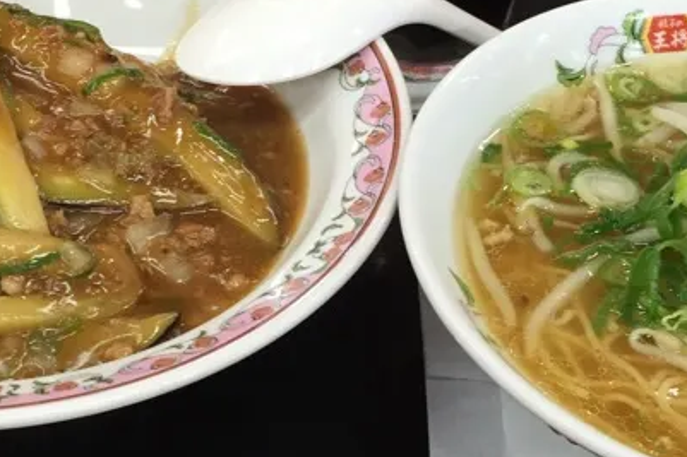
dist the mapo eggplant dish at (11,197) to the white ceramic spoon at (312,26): 11.1 cm
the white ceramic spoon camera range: 52.8 cm
